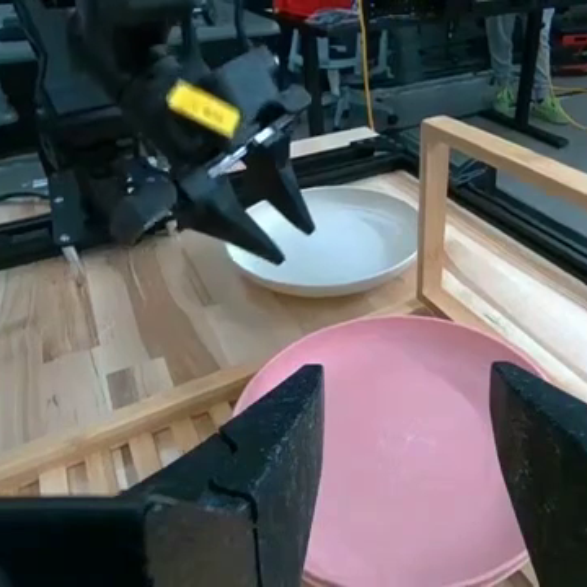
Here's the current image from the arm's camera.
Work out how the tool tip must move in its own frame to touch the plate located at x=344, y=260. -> Move 3.0 centimetres left, 10.1 centimetres down and 41.9 centimetres forward.
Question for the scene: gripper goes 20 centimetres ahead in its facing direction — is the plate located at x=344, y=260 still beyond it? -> Yes.
